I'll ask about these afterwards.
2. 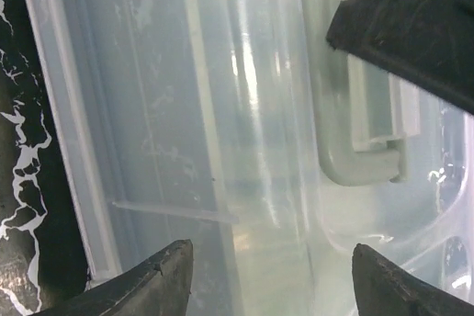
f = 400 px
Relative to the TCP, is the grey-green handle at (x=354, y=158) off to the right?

yes

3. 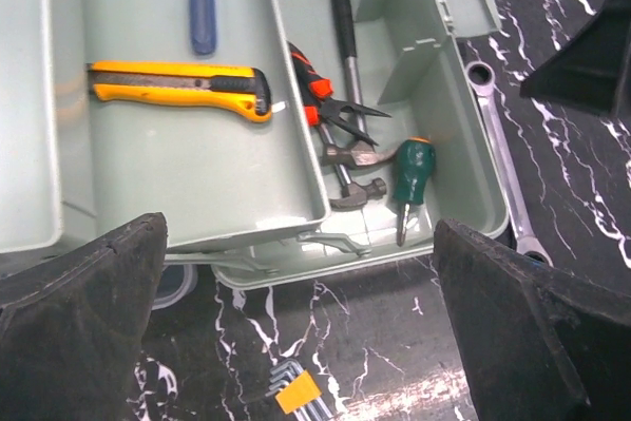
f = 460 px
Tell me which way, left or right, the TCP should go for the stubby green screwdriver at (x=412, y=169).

right

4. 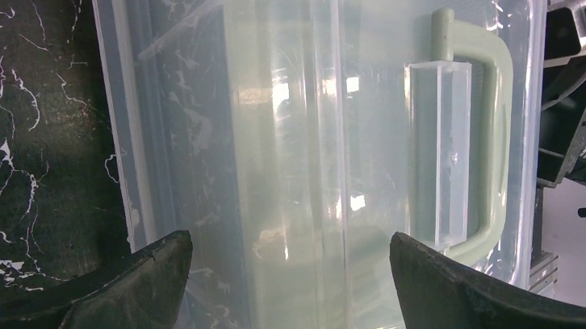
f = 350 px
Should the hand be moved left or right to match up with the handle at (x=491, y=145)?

right

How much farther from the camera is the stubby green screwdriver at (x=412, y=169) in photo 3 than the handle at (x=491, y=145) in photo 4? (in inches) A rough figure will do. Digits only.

9

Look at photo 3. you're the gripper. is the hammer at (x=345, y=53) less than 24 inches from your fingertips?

yes

